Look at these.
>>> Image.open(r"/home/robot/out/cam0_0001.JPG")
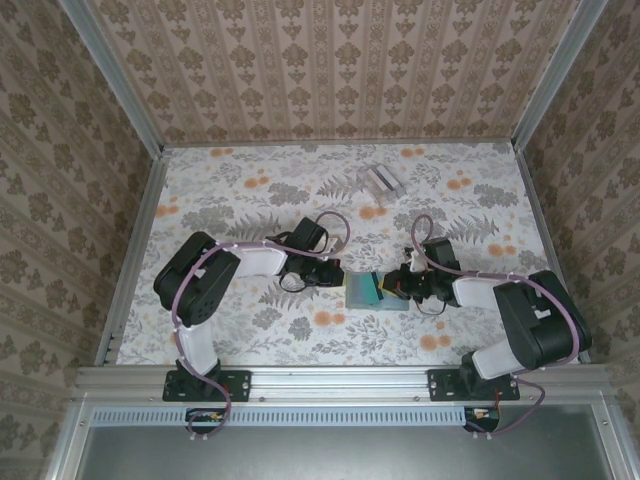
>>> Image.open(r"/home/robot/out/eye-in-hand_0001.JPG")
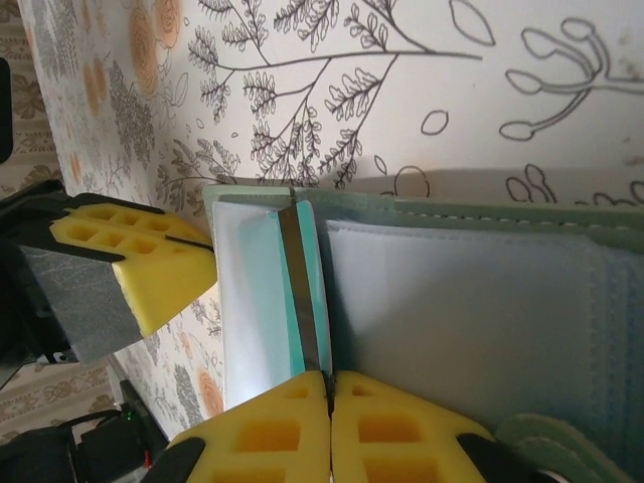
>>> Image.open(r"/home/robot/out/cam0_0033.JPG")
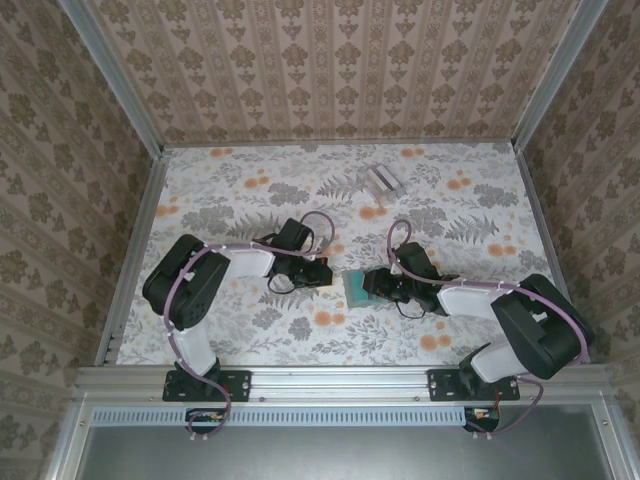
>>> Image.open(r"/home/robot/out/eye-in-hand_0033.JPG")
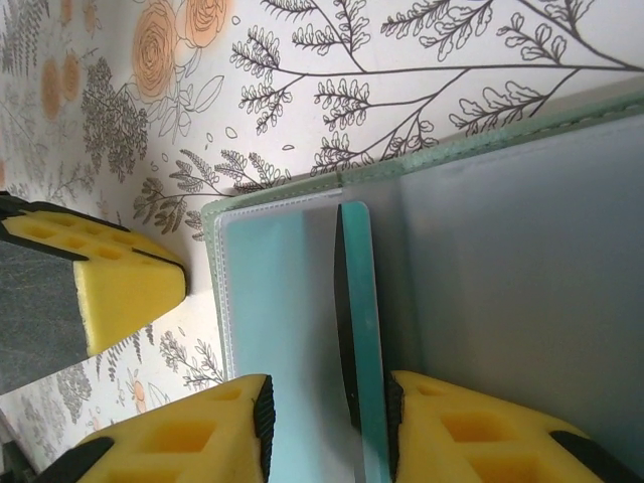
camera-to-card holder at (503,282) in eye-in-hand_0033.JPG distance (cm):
8.0
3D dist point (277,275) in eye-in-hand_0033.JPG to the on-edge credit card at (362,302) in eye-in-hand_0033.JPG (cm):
4.0
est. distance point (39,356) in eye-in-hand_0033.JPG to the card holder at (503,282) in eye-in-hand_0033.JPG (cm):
14.7
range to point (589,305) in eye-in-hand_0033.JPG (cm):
7.1
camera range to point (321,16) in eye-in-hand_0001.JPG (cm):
9.1
